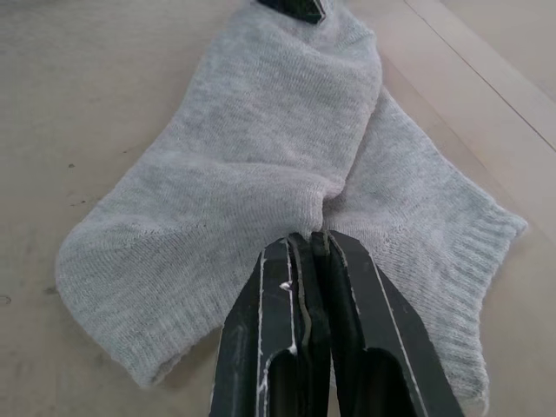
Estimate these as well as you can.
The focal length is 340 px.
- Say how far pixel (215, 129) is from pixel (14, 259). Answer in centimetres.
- Approximately 8.5 centimetres.
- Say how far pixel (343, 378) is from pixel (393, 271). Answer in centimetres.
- Approximately 4.7 centimetres.
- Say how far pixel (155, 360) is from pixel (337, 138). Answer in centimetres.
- Approximately 9.6 centimetres.
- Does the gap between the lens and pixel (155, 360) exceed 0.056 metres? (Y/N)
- Y.
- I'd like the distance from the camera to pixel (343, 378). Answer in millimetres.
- Approximately 63 millimetres.
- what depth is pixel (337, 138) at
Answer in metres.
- Approximately 0.131 metres.
